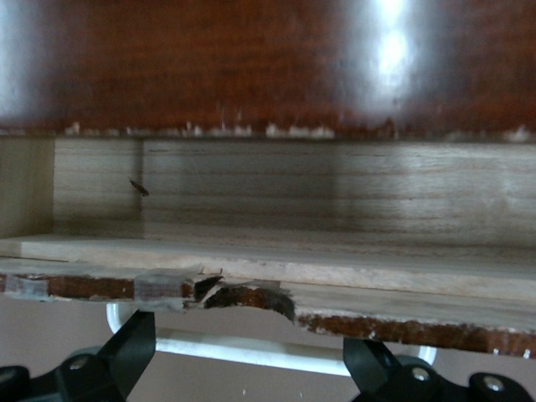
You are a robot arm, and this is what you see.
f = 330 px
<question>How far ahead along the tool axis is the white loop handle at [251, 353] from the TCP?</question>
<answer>1.3 cm in the pointing direction.</answer>
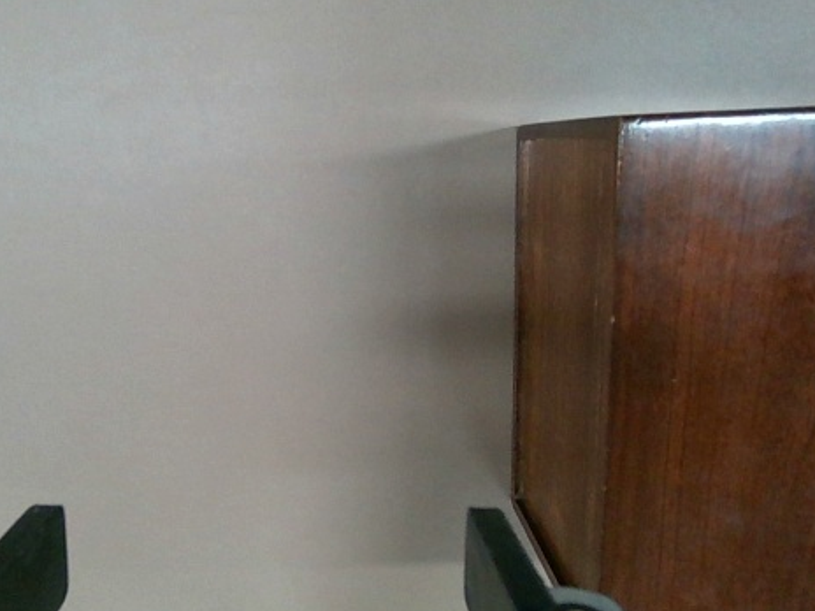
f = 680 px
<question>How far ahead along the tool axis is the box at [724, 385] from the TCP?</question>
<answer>22.9 cm in the pointing direction.</answer>
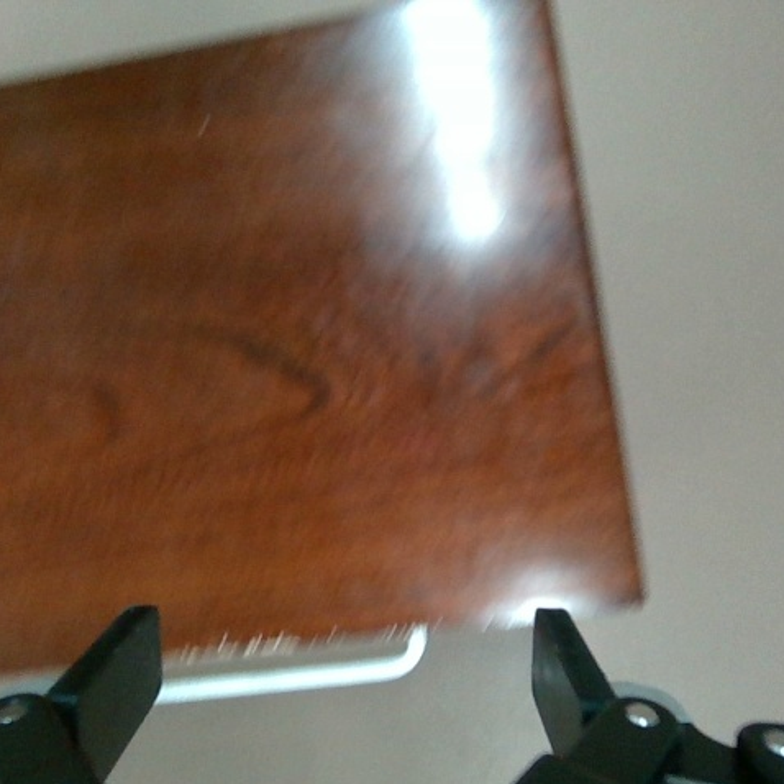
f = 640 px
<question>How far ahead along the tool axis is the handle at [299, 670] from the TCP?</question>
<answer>15.4 cm in the pointing direction.</answer>
